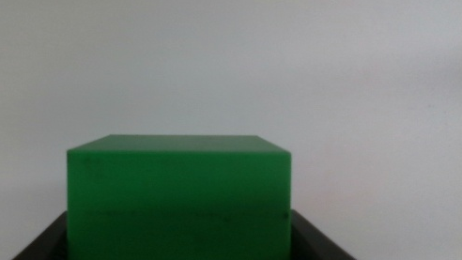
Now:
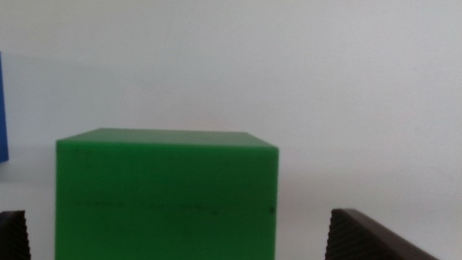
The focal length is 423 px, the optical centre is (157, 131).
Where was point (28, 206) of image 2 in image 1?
out of view
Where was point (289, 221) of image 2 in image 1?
out of view
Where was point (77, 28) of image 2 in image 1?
out of view
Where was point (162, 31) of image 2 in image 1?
out of view
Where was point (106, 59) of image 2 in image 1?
out of view
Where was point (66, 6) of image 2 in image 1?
out of view
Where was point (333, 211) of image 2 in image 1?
on the gripper
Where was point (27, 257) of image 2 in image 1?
on the gripper
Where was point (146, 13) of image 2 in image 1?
out of view
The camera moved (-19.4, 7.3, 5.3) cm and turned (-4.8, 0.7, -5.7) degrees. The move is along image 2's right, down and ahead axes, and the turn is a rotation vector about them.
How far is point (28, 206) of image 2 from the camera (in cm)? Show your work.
Same point in image 1: out of view, so can't triangulate
Depth ≈ 19.0 cm
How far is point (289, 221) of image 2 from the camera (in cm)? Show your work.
Same point in image 1: out of view, so can't triangulate
Depth ≈ 18.8 cm
